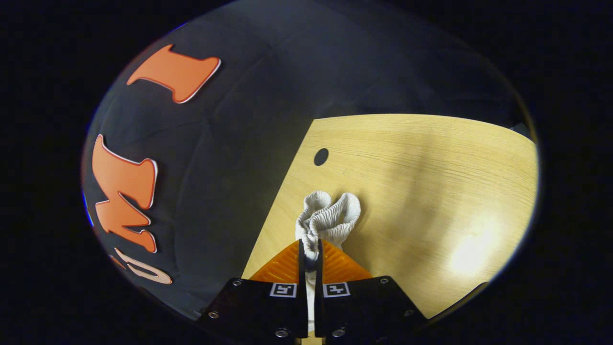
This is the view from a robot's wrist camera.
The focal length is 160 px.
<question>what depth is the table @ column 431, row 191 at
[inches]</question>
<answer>about 7.0 in</answer>
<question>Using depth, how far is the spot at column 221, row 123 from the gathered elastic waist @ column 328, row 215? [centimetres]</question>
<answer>about 44.6 cm</answer>
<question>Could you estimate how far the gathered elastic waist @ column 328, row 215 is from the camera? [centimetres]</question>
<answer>about 18.5 cm</answer>
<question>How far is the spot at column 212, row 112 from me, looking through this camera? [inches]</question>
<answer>about 14.8 in</answer>
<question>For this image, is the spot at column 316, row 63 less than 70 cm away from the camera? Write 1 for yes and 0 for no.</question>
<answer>1</answer>
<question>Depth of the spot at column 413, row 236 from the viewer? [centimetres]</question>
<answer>about 17.1 cm</answer>
